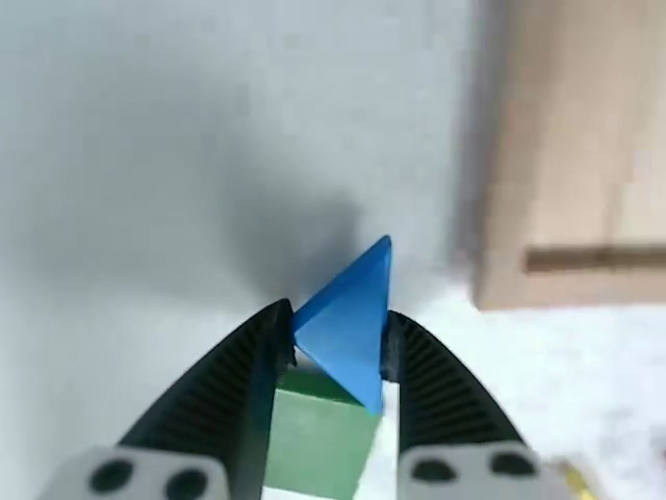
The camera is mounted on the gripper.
Give me the depth of the wooden tray at [572, 157].
a) 0.050 metres
b) 0.108 metres
b
What's the length of the vector from pixel [384, 466] to the wooden tray at [572, 157]?
a) 0.208 metres
b) 0.102 metres
c) 0.423 metres
b
What distance is pixel [238, 27] from the camera at?
a) 0.019 metres
b) 0.094 metres
c) 0.055 metres
d) 0.033 metres
b
Please report the distance between the lens and pixel [489, 200].
a) 0.169 metres
b) 0.108 metres
b
